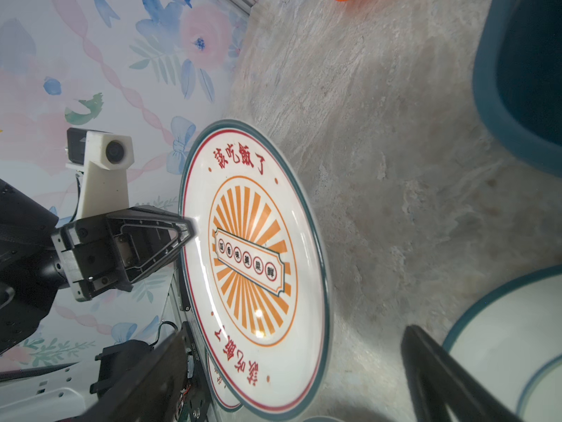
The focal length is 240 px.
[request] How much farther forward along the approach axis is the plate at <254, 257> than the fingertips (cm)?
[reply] 6.6 centimeters
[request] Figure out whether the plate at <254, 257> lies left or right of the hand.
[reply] left
